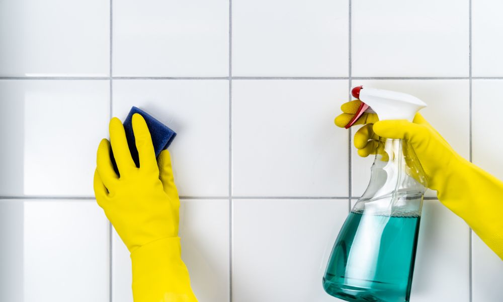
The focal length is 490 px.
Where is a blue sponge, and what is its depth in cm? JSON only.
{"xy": [155, 133], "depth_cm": 60.8}
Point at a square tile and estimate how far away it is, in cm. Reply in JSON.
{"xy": [435, 112], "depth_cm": 63.4}
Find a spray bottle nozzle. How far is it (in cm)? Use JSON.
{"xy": [385, 104], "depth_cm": 55.9}
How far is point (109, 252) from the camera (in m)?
0.633
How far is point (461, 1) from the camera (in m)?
0.631
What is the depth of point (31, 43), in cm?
63.6
